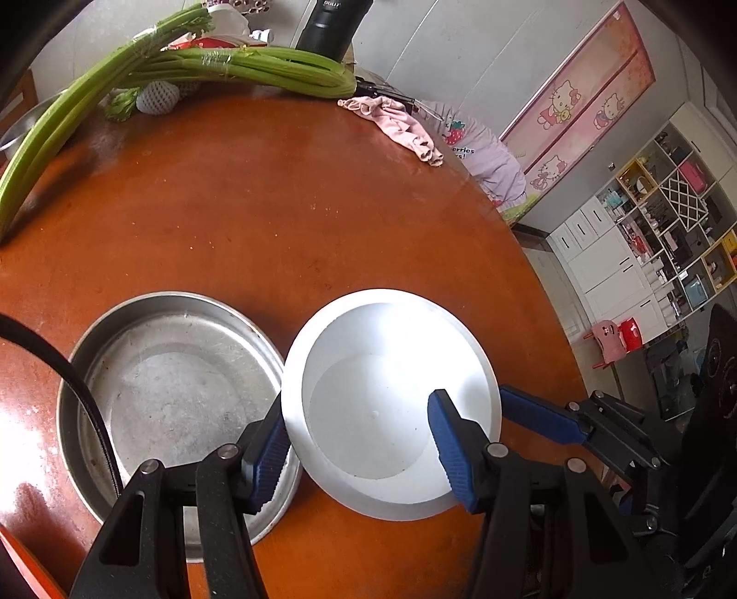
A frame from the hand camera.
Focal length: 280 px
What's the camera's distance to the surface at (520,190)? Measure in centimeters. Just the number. 96.4
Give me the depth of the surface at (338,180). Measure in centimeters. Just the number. 26.2
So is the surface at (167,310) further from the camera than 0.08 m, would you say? yes
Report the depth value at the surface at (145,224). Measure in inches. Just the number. 6.2
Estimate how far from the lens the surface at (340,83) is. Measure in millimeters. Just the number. 347
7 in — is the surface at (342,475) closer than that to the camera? yes
